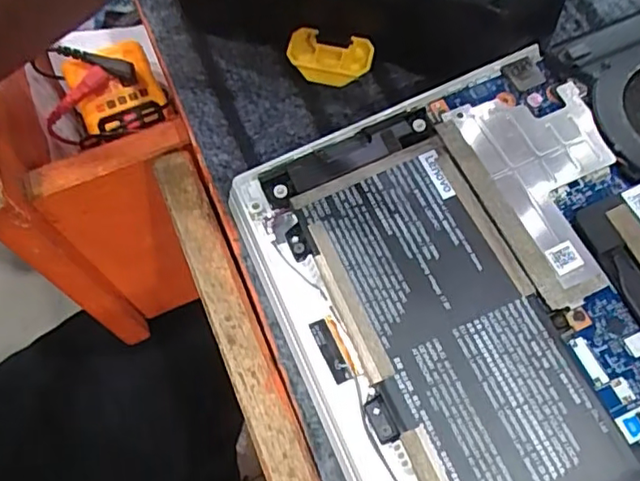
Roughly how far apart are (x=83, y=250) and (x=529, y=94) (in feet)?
0.807

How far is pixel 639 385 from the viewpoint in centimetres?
19.6

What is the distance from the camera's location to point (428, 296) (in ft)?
0.688

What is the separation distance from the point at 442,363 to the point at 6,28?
0.202 m

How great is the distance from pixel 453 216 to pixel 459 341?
4.8cm

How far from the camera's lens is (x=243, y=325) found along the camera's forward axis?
0.770ft

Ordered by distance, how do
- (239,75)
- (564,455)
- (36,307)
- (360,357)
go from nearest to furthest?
(564,455)
(360,357)
(239,75)
(36,307)

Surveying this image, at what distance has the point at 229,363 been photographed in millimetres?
230

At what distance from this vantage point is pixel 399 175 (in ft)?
0.751

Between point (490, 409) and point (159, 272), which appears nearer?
point (490, 409)

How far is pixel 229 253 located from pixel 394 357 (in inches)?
3.45

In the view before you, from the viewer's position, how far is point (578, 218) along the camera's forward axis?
0.714ft

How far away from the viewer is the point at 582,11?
0.945 feet

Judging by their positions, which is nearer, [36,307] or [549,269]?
[549,269]

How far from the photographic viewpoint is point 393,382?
198 mm

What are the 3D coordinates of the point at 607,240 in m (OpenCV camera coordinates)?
(0.103, 0.000, 0.213)

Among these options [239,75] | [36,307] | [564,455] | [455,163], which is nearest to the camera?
[564,455]

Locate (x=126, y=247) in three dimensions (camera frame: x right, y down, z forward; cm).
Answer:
(-11.4, 0.4, 35.6)

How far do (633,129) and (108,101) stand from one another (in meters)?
0.312

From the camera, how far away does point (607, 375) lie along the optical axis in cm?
19.9

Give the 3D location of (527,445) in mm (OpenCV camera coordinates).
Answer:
(66, 65, 186)

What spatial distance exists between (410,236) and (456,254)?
0.71 inches

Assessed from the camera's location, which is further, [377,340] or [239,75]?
[239,75]
